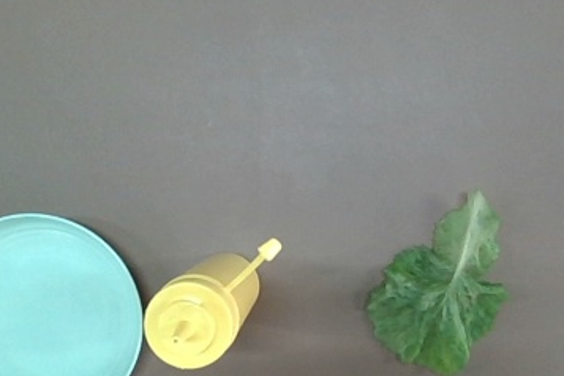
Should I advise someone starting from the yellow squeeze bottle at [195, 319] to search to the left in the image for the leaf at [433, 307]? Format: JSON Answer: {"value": "no"}
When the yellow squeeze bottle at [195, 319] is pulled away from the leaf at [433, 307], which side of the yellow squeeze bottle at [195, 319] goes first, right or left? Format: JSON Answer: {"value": "left"}
